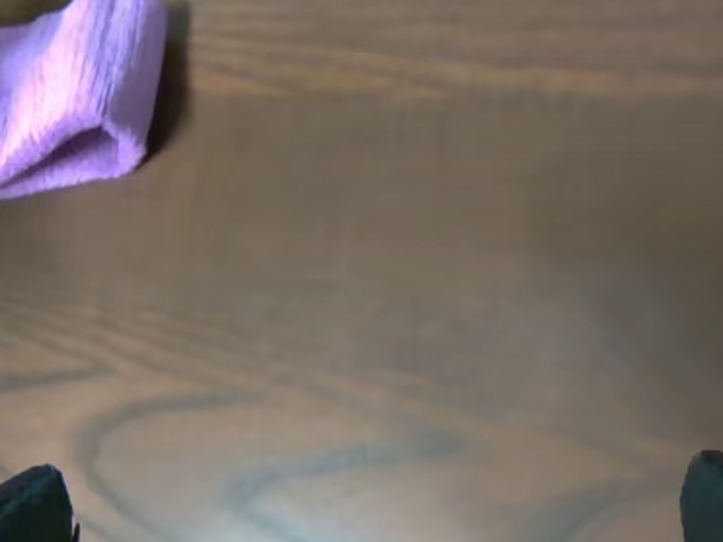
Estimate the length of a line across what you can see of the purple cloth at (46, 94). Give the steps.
True span ≈ 11.3 cm
Edge pixels: (32, 21), (65, 185)
Span in the image = sqrt((65 - 32)^2 + (185 - 21)^2) = 167 px
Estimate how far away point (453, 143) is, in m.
0.333
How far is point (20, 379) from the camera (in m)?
0.366
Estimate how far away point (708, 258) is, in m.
0.274
